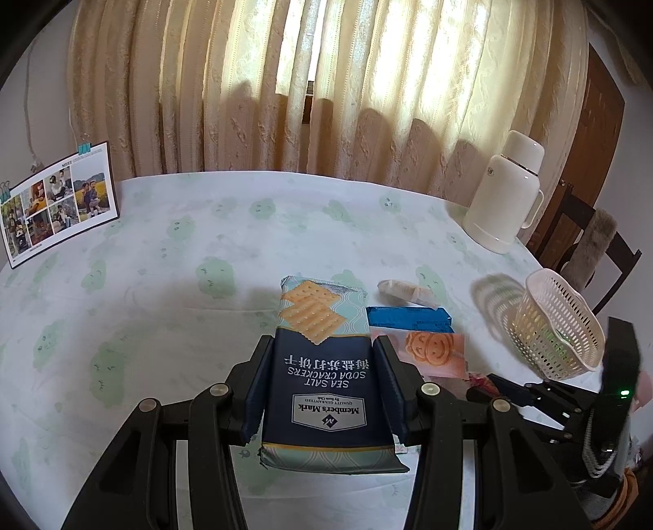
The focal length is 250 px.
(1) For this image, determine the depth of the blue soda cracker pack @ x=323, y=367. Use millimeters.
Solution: About 108 mm
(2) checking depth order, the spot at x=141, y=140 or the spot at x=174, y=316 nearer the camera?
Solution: The spot at x=174, y=316
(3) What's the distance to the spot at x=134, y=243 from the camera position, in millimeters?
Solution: About 282 mm
